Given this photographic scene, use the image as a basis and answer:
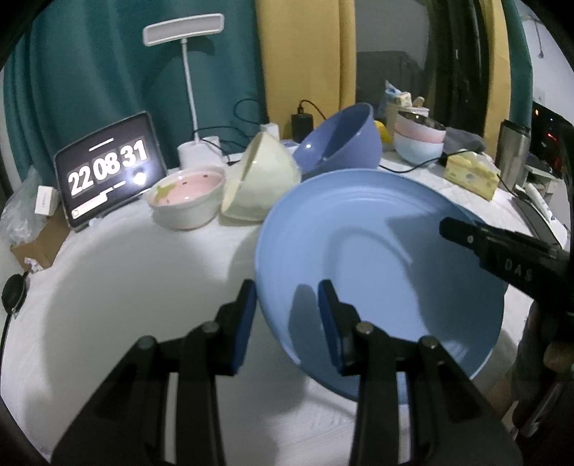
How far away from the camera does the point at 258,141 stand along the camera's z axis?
269mm

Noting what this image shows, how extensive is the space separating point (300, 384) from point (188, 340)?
102 millimetres

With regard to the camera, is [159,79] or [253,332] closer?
[253,332]

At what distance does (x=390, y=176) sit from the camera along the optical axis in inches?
7.20

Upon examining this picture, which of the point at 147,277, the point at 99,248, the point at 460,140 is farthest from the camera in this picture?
the point at 460,140

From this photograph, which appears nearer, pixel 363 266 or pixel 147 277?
pixel 363 266

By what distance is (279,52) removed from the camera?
1.150ft

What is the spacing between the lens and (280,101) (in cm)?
43.2

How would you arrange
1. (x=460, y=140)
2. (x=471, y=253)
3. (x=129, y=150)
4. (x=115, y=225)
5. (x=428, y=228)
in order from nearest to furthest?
(x=471, y=253) < (x=428, y=228) < (x=115, y=225) < (x=129, y=150) < (x=460, y=140)

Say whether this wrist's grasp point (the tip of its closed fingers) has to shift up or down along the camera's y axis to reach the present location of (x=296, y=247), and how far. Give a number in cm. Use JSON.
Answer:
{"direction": "up", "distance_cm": 2.3}

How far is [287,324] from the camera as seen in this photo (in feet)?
0.370

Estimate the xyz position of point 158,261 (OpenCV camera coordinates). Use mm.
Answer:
(-155, 37, 234)

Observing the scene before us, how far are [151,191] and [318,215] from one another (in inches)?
9.49

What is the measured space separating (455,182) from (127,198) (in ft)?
2.098

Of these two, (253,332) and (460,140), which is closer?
(253,332)

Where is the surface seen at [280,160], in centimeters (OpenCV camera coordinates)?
(-0.6, -7.6, 22.9)

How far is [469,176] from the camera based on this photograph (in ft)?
0.965

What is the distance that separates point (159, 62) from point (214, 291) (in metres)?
0.456

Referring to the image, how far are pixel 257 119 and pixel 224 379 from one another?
499 millimetres

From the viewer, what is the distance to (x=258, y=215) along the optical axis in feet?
0.833

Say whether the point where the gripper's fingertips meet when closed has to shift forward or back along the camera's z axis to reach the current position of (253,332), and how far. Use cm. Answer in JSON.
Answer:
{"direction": "forward", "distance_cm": 3.4}

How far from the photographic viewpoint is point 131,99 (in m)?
0.335

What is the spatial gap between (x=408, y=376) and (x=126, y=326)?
23.2cm

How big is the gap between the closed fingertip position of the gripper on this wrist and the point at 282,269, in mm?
13

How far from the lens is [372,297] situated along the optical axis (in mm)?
136

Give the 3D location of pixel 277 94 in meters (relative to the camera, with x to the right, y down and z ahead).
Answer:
(-0.017, -0.304, 0.419)

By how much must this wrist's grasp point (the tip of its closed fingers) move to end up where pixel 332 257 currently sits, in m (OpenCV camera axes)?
(0.034, -0.016, 0.024)
